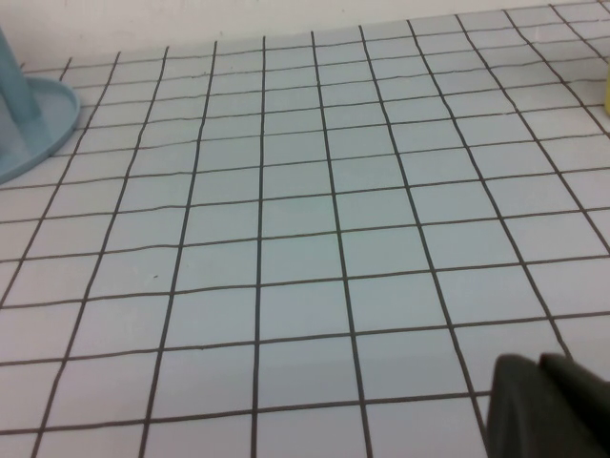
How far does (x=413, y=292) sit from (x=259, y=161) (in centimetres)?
15.1

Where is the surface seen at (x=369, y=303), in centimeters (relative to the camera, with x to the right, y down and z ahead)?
(3.6, 3.4, 29.0)

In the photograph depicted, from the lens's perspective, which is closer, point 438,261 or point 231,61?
point 438,261

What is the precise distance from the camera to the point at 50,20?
50.5cm

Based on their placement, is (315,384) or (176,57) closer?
(315,384)

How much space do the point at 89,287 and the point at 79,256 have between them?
0.028 meters

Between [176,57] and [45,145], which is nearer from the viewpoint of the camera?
[45,145]

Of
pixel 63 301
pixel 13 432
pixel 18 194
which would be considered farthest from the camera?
pixel 18 194

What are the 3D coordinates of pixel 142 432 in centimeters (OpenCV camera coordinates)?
(-6.5, 8.3, 24.5)

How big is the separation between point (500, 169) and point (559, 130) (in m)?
0.064

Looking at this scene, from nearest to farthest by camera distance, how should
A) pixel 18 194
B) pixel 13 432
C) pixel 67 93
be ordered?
1. pixel 13 432
2. pixel 18 194
3. pixel 67 93

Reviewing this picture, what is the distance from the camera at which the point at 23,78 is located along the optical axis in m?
0.431

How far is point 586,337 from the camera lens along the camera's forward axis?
268 mm

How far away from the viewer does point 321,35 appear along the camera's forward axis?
535 millimetres

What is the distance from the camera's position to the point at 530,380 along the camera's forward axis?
100 mm

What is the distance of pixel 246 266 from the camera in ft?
1.035

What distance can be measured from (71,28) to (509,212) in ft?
1.326

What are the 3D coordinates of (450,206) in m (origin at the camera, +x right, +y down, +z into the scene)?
(0.091, -0.017, 0.343)

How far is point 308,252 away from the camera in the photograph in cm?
32.1

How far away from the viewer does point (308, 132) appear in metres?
0.415

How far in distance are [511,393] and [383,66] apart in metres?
0.421

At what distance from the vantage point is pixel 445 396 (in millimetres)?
250

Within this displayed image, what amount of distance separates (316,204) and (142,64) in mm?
254
